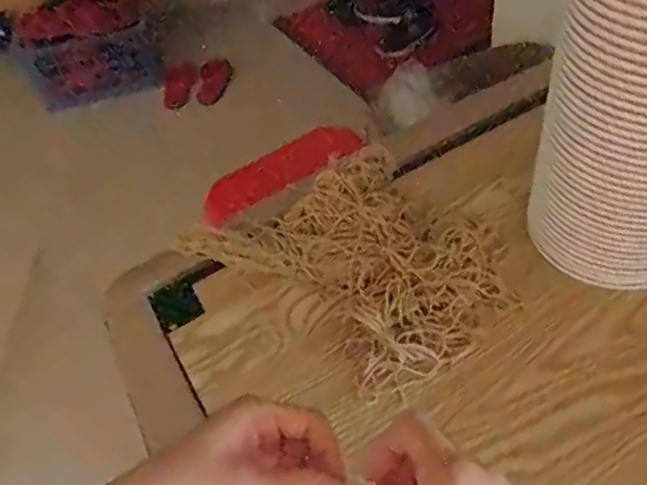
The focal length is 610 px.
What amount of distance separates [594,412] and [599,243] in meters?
0.15

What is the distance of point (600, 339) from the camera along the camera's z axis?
520 mm

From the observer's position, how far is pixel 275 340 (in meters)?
0.56

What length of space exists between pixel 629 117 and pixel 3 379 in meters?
0.73

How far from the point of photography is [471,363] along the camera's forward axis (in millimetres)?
519

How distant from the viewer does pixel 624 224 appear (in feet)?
1.72

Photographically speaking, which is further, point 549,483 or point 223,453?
point 549,483

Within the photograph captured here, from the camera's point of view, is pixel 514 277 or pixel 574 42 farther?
pixel 514 277

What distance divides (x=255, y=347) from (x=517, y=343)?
237 millimetres

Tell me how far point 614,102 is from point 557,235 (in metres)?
0.13

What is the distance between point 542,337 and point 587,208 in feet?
0.40

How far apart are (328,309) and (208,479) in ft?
0.89

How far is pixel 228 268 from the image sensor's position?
2.042 ft

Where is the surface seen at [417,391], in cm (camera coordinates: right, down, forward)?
(8.0, 12.7, 51.2)

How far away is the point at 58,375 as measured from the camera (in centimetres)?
77.0

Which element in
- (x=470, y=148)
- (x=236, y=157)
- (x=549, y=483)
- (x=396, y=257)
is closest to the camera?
(x=549, y=483)

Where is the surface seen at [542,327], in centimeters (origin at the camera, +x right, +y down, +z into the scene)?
(19.6, 7.7, 53.4)

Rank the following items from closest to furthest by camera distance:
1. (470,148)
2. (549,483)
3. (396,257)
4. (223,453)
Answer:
(223,453)
(549,483)
(396,257)
(470,148)

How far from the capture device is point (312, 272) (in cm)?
59.0

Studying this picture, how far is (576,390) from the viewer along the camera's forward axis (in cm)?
49.2

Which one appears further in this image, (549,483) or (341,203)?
(341,203)

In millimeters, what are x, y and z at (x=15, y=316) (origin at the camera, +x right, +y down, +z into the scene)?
(-370, 89, 755)

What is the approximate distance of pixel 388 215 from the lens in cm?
60.1
